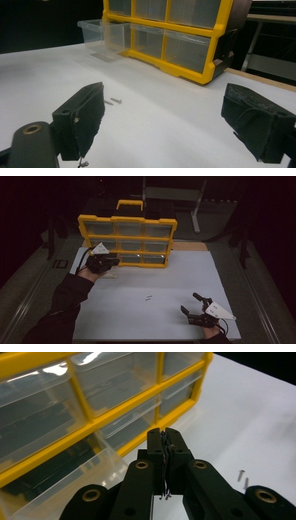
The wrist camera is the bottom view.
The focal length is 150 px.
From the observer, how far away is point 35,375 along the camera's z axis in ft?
0.36

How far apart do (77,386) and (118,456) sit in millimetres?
88

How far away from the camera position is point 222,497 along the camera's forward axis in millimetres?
55

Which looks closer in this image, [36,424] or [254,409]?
[36,424]

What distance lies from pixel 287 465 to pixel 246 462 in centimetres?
8.2

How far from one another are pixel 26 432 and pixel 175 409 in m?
0.27

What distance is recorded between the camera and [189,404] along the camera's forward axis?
35.6 cm

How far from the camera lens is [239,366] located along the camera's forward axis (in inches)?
19.84

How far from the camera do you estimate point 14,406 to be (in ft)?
0.41

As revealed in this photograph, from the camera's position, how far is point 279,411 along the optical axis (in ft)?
1.25

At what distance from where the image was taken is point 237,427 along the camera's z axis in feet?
1.14

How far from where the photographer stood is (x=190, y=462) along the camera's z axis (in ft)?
0.26

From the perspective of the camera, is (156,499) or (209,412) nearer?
(156,499)

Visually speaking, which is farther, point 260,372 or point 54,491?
point 260,372

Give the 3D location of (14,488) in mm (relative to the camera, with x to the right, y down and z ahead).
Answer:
(-174, 69, 196)

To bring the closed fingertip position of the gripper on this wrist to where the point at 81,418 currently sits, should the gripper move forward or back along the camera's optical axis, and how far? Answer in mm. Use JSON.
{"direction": "forward", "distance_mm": 66}

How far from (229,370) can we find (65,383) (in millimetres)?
516

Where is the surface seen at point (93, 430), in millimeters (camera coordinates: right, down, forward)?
(-70, -7, 194)

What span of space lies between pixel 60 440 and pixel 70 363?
0.09 meters

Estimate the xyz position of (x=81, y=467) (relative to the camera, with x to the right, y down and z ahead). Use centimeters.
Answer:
(-7.9, 3.7, 18.0)

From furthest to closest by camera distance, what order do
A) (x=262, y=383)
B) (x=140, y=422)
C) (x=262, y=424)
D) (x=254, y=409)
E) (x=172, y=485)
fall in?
(x=262, y=383) > (x=254, y=409) > (x=262, y=424) > (x=140, y=422) > (x=172, y=485)

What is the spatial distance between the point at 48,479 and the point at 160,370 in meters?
0.25

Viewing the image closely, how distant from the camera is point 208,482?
0.06 m

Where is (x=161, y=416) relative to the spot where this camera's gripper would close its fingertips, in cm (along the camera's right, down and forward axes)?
(1.9, -4.9, 20.2)

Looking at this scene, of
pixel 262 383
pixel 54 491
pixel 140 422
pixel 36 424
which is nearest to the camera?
pixel 36 424

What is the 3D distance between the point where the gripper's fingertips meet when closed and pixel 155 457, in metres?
0.03

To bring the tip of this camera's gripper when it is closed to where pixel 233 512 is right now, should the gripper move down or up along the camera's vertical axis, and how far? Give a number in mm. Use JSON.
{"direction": "down", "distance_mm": 18}
